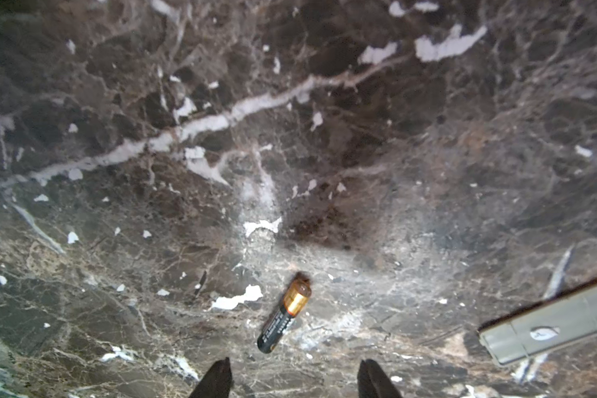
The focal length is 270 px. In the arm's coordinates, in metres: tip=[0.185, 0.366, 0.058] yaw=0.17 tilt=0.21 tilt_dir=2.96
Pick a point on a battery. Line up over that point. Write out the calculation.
Battery: pixel (297, 295)
Going straight down, the gripper lands at: (304, 305)
Error right in the picture ≈ -0.003 m
Error up in the picture ≈ 0.005 m
Picture right, in the arm's axes = (cos(yaw), sin(yaw)) = (cos(0.17), sin(0.17)) = (0.986, 0.169)
Picture up, in the arm's axes = (-sin(yaw), cos(yaw)) = (-0.169, 0.986)
Move = error right × picture right + error up × picture up = -0.003 × (0.986, 0.169) + 0.005 × (-0.169, 0.986) = (-0.004, 0.004) m
New position = tip + move = (0.185, 0.366) + (-0.004, 0.004) = (0.181, 0.370) m
Distance to move = √((-0.004)² + 0.004²) = 0.006 m
Lined up before moving (within 0.02 m)? 0.006 < 0.02, so yes
